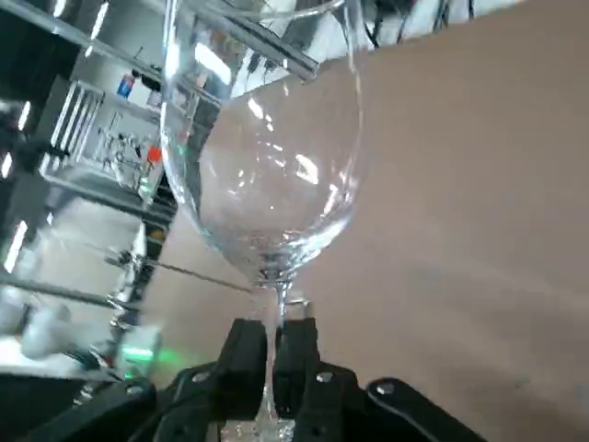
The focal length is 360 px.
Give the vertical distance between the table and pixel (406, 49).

Its height is 0.000 m.

